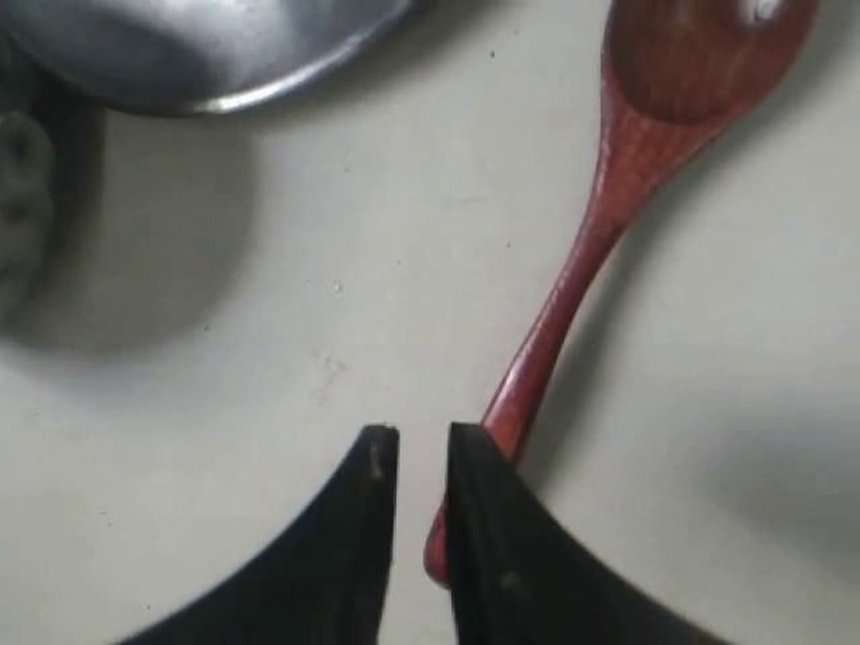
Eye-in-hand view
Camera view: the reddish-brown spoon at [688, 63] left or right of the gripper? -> Right, no doubt.
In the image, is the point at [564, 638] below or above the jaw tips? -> In the image, the point at [564, 638] is below the jaw tips.
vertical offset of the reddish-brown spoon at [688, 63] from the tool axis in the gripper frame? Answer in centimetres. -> It's 6.8 cm up in the gripper's frame.
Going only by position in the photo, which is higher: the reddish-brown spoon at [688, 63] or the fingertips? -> In the photo, the reddish-brown spoon at [688, 63] appears higher than the fingertips.
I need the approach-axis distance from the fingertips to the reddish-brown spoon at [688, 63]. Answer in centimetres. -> 4.3 cm along the approach axis.
